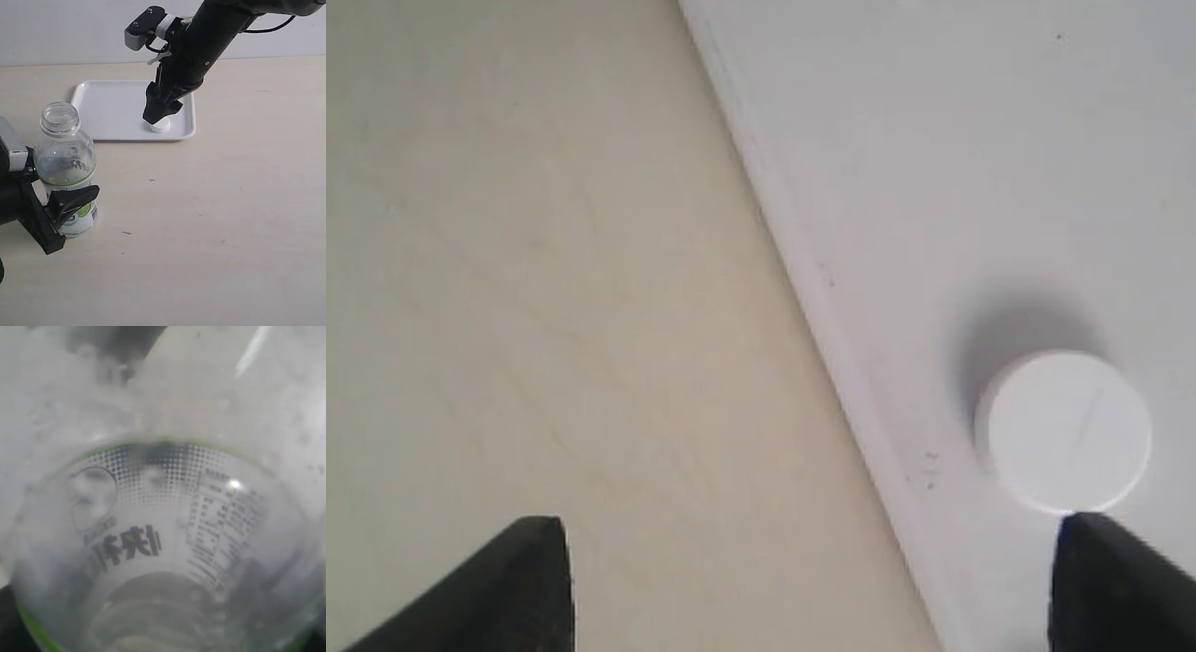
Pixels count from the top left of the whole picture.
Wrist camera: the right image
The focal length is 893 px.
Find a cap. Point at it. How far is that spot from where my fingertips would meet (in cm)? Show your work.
Where the fingertips would meet: at (815, 582), depth: about 12.0 cm
Cap: at (1063, 434), depth: about 20.8 cm
Forward = object depth - fingertip depth = 20.8 - 12.0 = 8.8 cm
Right of the fingertips: about 5.9 cm
Down from the fingertips: about -1.0 cm
Straight-line distance = sqrt(forward^2 + right^2 + down^2) = sqrt(8.8^2 + 5.9^2 + (-1.0)^2) = 10.6 cm
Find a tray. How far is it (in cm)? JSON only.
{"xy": [1170, 129], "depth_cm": 22.9}
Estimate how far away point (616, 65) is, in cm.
23.8
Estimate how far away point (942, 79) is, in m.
0.233
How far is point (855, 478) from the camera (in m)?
0.221
